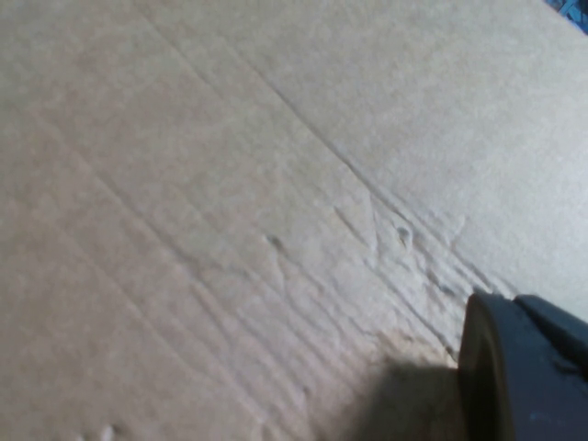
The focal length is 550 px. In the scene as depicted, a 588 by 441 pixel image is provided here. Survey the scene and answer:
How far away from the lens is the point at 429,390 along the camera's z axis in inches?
4.38

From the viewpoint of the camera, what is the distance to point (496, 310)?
107mm

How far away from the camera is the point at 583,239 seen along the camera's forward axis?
0.448ft

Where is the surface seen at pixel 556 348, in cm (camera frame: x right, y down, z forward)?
(4.5, 2.0, 9.3)

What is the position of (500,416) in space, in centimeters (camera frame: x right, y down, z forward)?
(2.9, 2.6, 7.6)

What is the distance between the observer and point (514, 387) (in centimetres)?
8.0

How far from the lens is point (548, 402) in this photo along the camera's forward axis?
0.254 feet

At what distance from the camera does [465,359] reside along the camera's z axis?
0.107 m

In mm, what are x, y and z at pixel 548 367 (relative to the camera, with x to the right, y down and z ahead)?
(42, 23, 91)

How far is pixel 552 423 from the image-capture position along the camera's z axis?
0.072 m

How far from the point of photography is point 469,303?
11.5 centimetres

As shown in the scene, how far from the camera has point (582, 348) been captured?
9.3 centimetres
